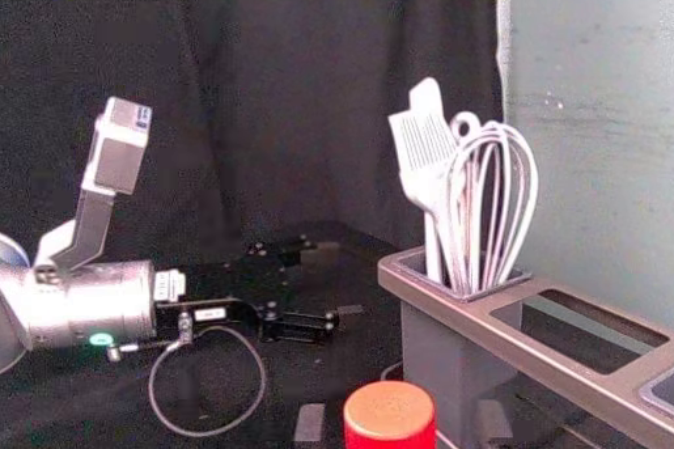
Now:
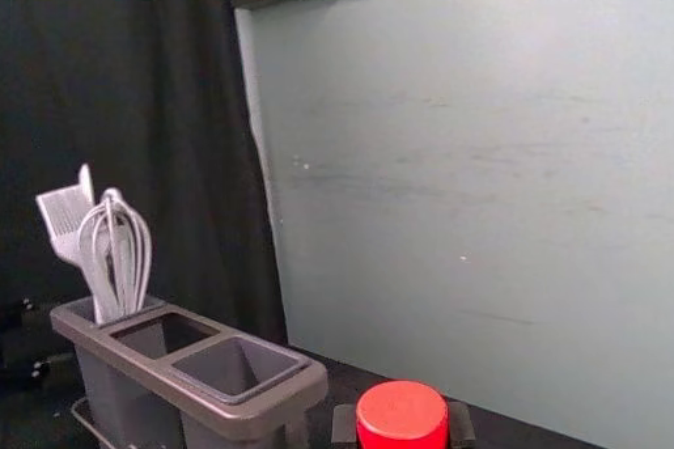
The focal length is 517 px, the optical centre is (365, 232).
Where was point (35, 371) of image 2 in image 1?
[329, 322]
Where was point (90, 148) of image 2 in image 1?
[329, 69]
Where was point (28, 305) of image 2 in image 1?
[305, 242]
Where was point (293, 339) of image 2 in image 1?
hidden
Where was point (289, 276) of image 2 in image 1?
hidden
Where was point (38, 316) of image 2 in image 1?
[317, 256]
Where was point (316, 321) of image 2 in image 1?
hidden
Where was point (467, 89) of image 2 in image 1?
out of view
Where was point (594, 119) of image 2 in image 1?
out of view
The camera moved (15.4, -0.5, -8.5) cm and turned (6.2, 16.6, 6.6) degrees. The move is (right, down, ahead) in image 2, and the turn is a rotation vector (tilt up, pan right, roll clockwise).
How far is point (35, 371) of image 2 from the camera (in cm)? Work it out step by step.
In image 1: (329, 322)
Lens distortion: small
With the camera's turn undone = (329, 322) rotated by (-6.2, -16.6, -6.6) degrees = (183, 402)
Parallax in x = 183 - 35 = 148 px
Pixels from centre = 183 - 365 = -182 px
Depth = (focal length * move right - pixels from centre * move ahead) / parallax = (517 * 15.4 - (-182) * (-8.5)) / 148 = (7961.8 - 1547) / 148 = 6414.8 / 148 = 43.3 cm
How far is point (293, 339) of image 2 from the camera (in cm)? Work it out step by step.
In image 1: hidden, so can't triangulate
Depth by eye ~ 112.7 cm
